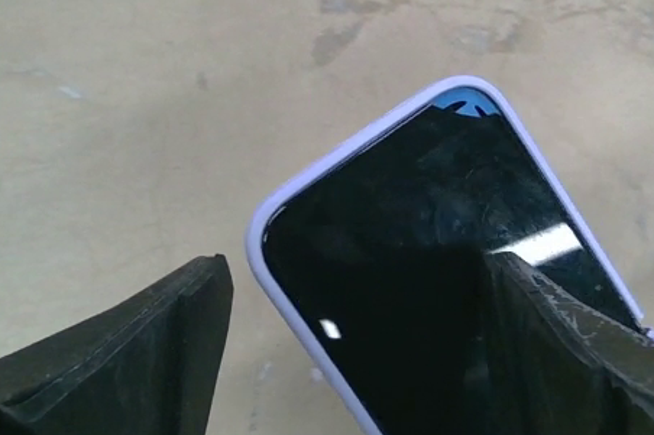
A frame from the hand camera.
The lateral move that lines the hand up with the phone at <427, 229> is 17 millimetres to the right.
